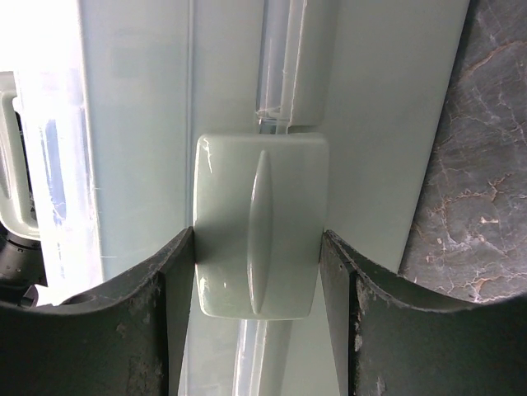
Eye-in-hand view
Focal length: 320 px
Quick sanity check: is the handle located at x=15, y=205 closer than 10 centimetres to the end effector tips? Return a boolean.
False
